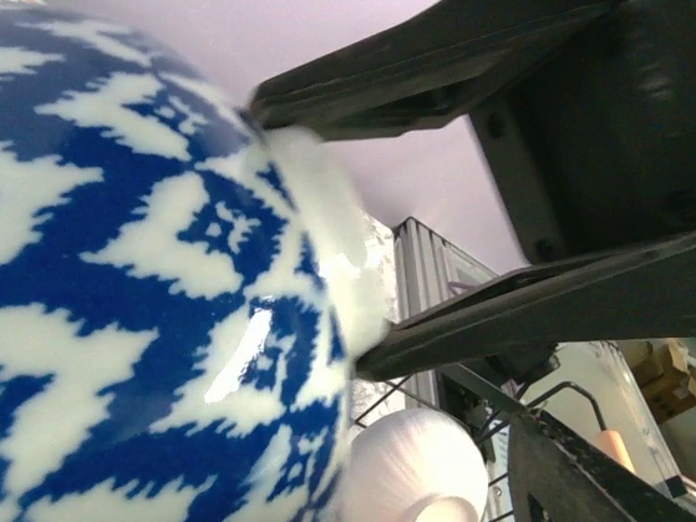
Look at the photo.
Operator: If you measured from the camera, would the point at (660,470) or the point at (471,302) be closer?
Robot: point at (471,302)
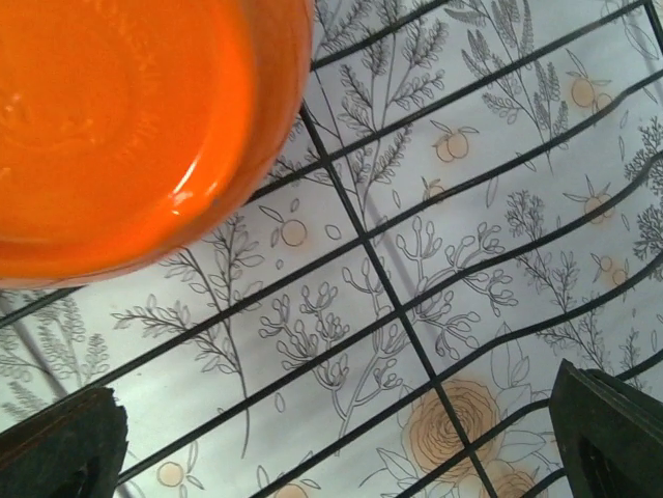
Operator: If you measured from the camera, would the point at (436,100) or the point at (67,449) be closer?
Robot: point at (67,449)
